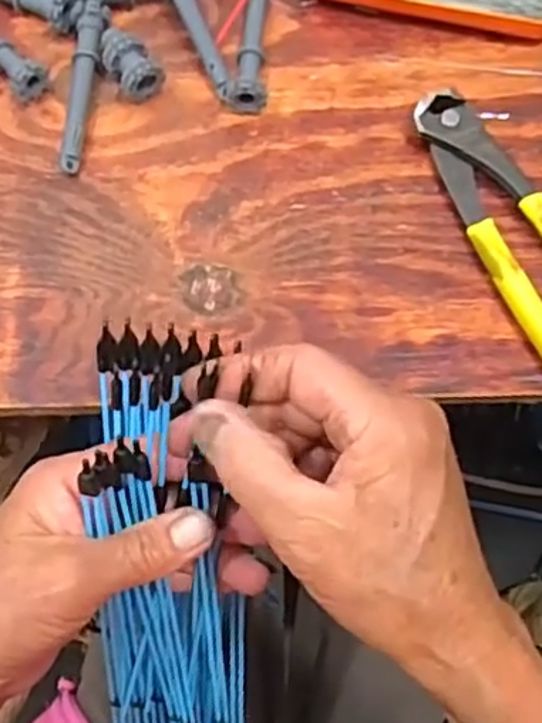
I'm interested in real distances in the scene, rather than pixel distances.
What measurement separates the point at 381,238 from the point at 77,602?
0.232 m

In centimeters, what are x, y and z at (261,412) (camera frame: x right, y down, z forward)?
(-0.4, 1.9, 31.7)

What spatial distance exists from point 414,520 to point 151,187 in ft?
0.786

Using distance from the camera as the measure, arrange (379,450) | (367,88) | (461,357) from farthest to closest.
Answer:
(367,88) > (461,357) > (379,450)

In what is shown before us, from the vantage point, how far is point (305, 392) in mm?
291

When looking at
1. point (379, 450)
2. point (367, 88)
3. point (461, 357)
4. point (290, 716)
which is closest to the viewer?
point (379, 450)

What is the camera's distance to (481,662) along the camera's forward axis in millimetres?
271

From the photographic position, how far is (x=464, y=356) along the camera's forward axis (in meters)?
0.399

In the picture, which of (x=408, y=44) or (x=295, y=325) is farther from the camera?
(x=408, y=44)

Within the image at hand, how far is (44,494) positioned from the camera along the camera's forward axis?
1.052 feet

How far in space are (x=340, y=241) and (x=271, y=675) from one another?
0.331 metres

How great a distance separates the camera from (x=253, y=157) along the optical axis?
439 mm

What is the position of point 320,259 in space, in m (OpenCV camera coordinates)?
(0.025, -0.051, 0.419)

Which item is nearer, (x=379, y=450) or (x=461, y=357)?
(x=379, y=450)

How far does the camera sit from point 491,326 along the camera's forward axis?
0.407 meters

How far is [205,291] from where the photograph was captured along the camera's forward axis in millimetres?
411

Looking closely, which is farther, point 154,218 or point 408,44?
point 408,44

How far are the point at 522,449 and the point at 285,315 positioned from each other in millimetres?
801

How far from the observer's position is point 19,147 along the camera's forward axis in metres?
0.438

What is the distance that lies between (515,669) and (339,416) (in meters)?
0.102

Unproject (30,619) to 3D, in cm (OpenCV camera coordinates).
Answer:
(-8.6, 9.3, 29.4)

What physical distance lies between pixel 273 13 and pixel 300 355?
26.2 centimetres

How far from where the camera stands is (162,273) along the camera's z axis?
0.413m
